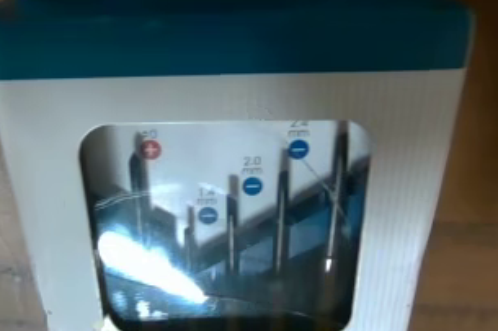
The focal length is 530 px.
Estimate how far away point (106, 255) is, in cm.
10.1
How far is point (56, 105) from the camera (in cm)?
8.4
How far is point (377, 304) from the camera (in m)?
0.103
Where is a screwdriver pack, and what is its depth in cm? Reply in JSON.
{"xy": [226, 74], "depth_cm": 8.2}
